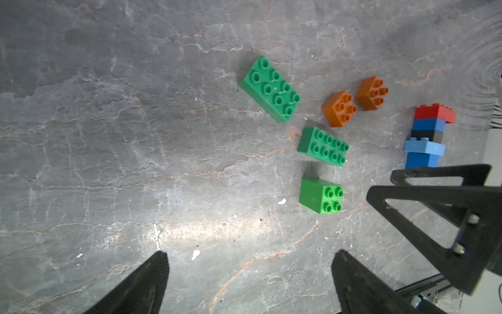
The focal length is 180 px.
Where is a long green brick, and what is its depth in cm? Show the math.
Location: (263, 83)
Endpoints: (250, 69), (293, 111)
Apparent size = √((293 − 250)² + (111 − 69)²) = 60 px
Actual size ≈ 6.0 cm
Depth = focal length × actual size ÷ apparent size = 180 × 6.0 ÷ 60 = 18.0 cm
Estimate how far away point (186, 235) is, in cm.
18.3
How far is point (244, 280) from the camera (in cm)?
21.7
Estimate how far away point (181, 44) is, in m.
0.161
